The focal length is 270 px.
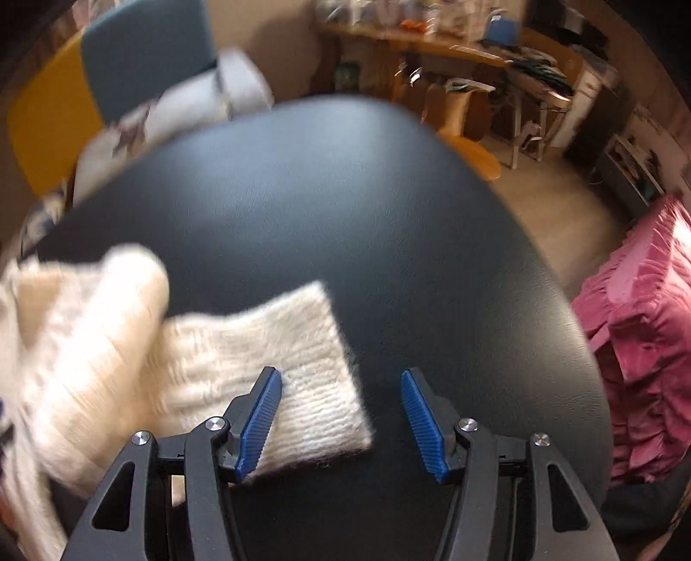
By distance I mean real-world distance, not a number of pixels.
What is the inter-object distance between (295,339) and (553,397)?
149mm

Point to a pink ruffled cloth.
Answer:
(648, 345)

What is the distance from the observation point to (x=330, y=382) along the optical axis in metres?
0.120

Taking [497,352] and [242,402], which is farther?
[497,352]

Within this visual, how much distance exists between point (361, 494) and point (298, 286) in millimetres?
111

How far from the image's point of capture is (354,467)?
0.102 metres

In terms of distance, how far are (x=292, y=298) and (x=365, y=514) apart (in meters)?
0.116

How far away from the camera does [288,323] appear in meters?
0.133

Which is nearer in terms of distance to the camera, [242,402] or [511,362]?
[242,402]

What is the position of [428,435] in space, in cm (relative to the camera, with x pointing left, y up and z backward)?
(-2.8, -4.5, -7.5)

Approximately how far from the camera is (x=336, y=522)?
0.090 meters

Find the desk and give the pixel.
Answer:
[346, 193]

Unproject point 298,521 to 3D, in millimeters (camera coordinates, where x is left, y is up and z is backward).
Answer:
(20, -104, -89)

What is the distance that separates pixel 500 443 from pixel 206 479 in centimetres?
8.4

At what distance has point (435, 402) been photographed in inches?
3.33

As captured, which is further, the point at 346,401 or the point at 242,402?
the point at 346,401

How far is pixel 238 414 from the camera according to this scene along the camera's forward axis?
7.8 centimetres

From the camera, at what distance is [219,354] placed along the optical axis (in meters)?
0.122

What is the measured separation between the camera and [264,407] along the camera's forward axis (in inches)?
3.53
